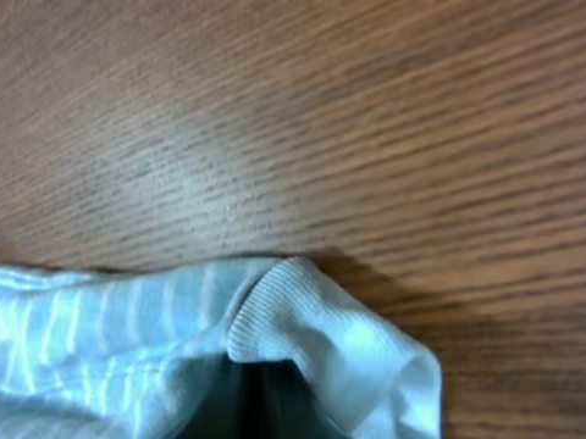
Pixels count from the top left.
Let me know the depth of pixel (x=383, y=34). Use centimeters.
Approximately 8cm
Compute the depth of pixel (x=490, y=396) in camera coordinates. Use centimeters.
Approximately 8cm
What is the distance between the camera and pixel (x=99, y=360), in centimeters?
Approximately 12cm
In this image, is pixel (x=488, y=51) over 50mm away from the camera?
Yes
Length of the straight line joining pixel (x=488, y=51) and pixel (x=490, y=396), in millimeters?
Approximately 69mm
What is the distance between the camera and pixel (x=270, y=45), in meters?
Approximately 0.09m
